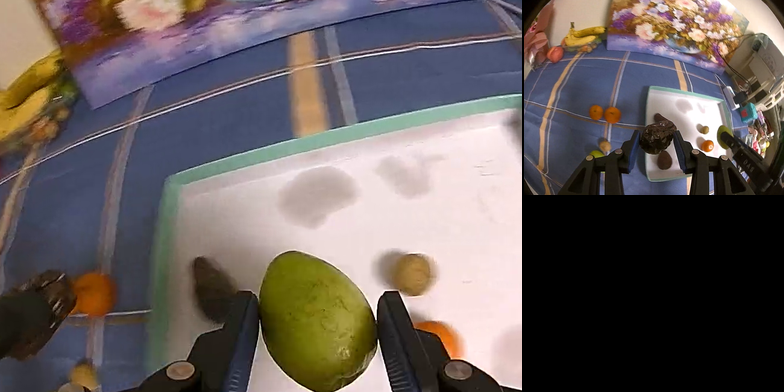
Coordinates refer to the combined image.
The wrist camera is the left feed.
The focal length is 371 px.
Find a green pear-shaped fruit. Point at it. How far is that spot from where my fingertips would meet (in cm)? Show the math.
Where the fingertips would meet: at (317, 307), depth ≈ 12.9 cm
Green pear-shaped fruit: at (319, 329), depth ≈ 10.1 cm
Forward = object depth − fingertip depth = 10.1 − 12.9 = -2.8 cm
Right of the fingertips ≈ 0.0 cm
Down from the fingertips ≈ -0.1 cm
Distance = √(forward² + right² + down²) = √((-2.8)² + 0.0² + (-0.1)²) = 2.8 cm
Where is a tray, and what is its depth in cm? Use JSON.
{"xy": [497, 184], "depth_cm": 23.9}
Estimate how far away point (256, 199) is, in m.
0.282
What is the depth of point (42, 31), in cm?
40.3
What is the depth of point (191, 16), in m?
0.365
